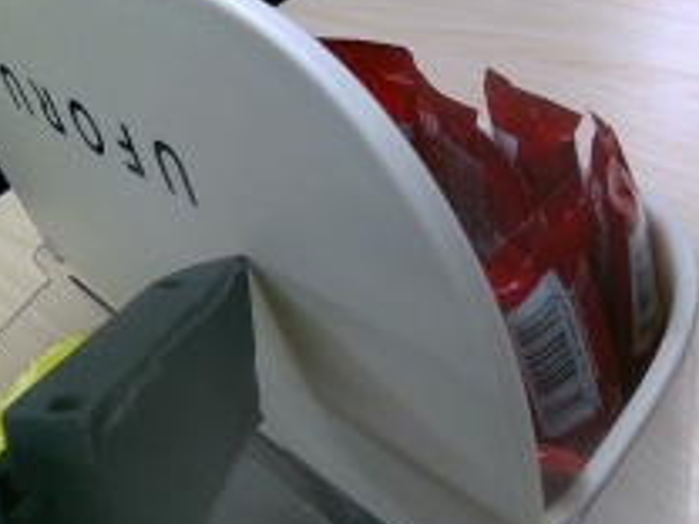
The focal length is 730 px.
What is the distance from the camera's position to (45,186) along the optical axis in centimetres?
17.4

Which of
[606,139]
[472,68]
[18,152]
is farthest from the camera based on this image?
[472,68]

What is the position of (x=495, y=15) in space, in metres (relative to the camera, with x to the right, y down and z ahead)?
(0.097, -0.164, 0.473)

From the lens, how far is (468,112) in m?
0.14

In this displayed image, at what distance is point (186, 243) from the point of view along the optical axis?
11.1cm

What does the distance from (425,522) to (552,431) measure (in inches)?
1.49

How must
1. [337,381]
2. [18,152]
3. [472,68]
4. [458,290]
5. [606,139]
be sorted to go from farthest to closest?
[472,68]
[18,152]
[606,139]
[337,381]
[458,290]

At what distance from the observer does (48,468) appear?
0.07 m

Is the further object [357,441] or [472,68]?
[472,68]

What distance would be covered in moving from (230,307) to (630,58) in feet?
1.21

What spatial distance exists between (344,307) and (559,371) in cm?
5.3

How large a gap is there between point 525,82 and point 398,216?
1.195 feet

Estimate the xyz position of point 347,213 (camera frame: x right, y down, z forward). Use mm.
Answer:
(0, -5, 72)

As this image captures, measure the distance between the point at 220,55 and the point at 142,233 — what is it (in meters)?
0.05

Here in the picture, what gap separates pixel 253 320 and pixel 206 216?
15 mm

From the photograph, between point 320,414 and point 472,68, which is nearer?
point 320,414

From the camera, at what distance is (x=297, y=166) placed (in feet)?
0.24

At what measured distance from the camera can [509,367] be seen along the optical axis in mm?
68

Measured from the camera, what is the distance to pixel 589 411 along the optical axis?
0.13m

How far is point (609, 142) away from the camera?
122mm

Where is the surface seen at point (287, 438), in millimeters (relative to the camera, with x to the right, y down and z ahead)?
(-10, 31, 135)

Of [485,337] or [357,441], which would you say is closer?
[485,337]

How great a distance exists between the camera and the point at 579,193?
11.8cm
